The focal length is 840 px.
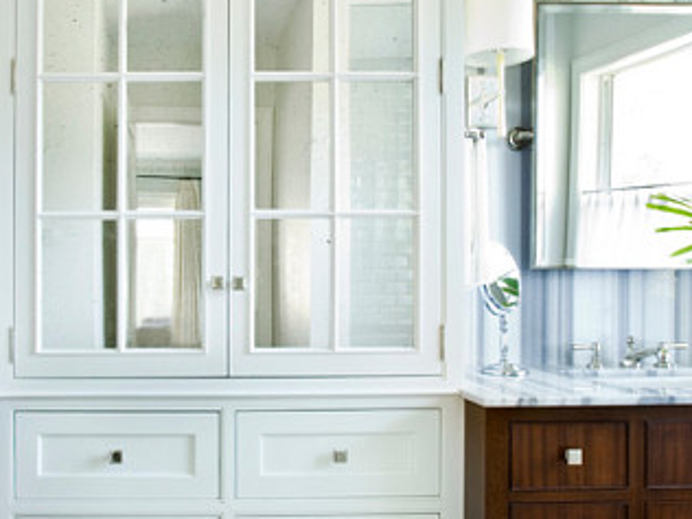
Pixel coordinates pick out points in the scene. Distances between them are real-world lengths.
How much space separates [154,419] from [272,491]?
1.14 feet

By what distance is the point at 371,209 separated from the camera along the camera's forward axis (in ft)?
7.08

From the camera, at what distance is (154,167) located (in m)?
2.15

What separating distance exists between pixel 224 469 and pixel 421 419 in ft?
1.68

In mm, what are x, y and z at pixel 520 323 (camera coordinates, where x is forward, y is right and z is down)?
(2588, 536, 198)

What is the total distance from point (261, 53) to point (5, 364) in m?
1.01

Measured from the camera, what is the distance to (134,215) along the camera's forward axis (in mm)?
2131

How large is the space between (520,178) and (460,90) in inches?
21.1

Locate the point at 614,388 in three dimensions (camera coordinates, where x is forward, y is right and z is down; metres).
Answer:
(2.07, 0.67, 0.32)

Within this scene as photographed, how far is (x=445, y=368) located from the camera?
2.13m

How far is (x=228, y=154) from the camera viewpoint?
7.05 feet

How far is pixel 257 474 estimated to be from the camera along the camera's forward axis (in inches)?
82.3

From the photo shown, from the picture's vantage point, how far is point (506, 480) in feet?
6.43

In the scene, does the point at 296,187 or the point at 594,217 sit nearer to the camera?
the point at 296,187

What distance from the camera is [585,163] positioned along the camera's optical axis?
2592 mm

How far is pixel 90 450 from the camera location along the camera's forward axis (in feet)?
6.86

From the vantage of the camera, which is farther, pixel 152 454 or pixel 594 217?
pixel 594 217

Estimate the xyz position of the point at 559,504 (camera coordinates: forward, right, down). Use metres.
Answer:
(1.96, 0.50, 0.58)

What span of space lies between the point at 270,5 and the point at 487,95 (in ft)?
2.08

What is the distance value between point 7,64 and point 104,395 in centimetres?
86

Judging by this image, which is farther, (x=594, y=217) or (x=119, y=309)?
(x=594, y=217)
